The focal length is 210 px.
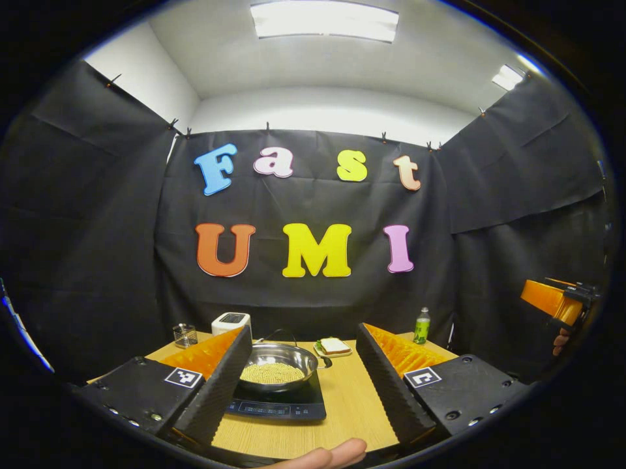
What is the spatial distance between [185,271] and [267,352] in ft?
2.180

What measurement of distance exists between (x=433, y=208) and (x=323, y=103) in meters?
1.726

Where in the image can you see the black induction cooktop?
[278, 406]

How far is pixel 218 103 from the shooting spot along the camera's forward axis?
178.9 cm

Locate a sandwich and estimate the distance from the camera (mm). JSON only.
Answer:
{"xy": [335, 346], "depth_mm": 701}

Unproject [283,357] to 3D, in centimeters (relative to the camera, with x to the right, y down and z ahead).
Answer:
(-8.5, 41.0, 50.6)

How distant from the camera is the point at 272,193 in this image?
1.038m

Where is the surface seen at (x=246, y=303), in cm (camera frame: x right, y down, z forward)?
(-31.5, 37.3, 91.2)

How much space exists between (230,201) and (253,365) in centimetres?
85.7

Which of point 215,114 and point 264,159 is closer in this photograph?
point 264,159

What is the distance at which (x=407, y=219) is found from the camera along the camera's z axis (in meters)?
1.066

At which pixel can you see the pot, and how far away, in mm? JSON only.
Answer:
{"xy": [278, 365], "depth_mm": 482}

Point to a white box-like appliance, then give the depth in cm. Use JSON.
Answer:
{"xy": [231, 322], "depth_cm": 67.1}

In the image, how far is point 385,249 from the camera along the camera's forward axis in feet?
3.359

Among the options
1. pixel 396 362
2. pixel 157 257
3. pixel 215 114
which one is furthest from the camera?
pixel 215 114

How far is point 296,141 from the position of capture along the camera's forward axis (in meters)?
1.113

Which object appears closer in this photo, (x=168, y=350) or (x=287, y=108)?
(x=168, y=350)

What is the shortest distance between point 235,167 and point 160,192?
47.5 cm

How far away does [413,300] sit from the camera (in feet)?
3.096

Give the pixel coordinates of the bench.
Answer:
[350,404]

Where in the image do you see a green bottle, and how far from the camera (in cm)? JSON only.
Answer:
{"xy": [422, 325], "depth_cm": 65.2}

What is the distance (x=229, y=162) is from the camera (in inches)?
40.78

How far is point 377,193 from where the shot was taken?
109.8cm
